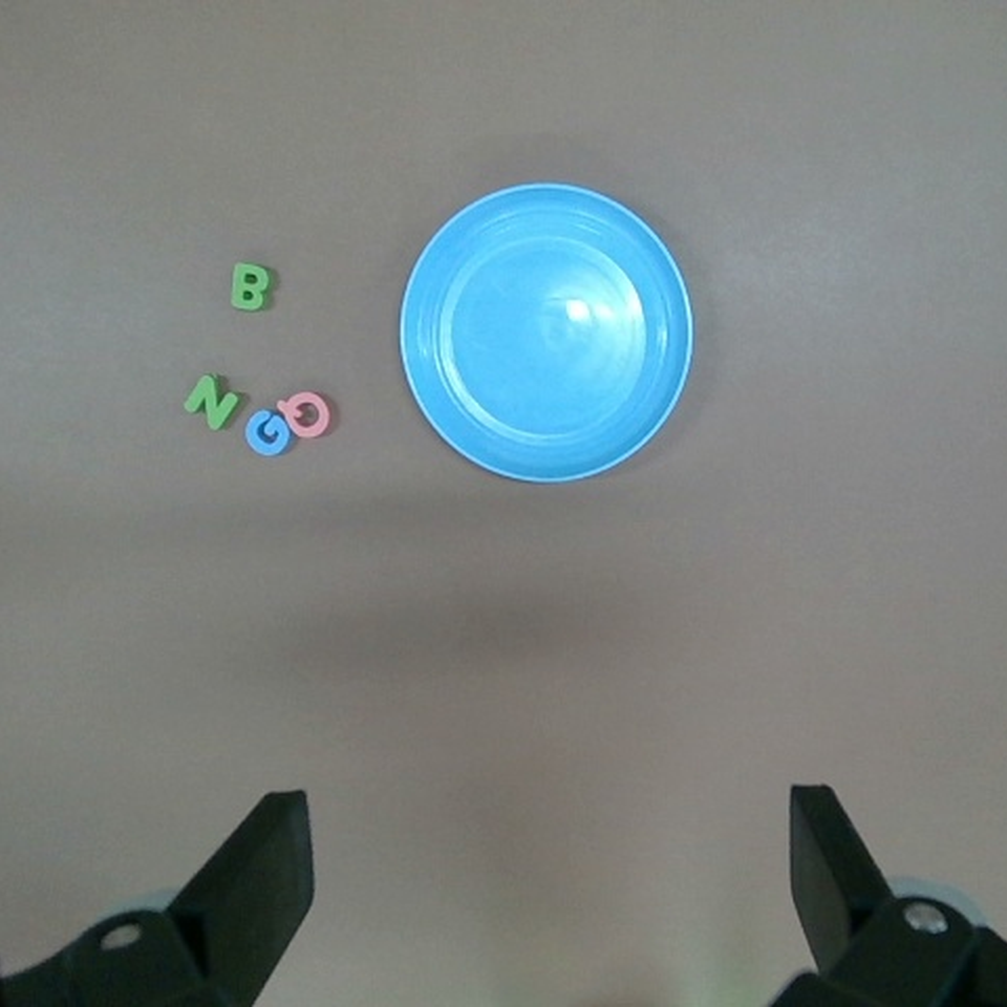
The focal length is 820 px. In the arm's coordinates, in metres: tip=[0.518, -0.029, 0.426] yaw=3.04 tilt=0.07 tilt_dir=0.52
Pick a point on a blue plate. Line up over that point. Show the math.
Blue plate: pixel (546, 324)
Spot straight below the gripper: (618, 495)
Offset right in the image: about -0.049 m
Offset up in the image: about 0.122 m
Image right, in the arm's axes = (cos(yaw), sin(yaw)) = (cos(3.04), sin(3.04)) = (-0.995, 0.101)
Image up, in the arm's axes = (-sin(yaw), cos(yaw)) = (-0.101, -0.995)
Move = offset right * image right + offset up * image up = -0.049 * (-0.995, 0.101) + 0.122 * (-0.101, -0.995) = (0.036, -0.126) m
Goal = tip + move = (0.518, -0.029) + (0.036, -0.126) = (0.554, -0.155) m
Distance to move = sqrt(0.036^2 + (-0.126)^2) = 0.131 m
Lined up already (within 0.02 m)? 0.131 >= 0.02, so no
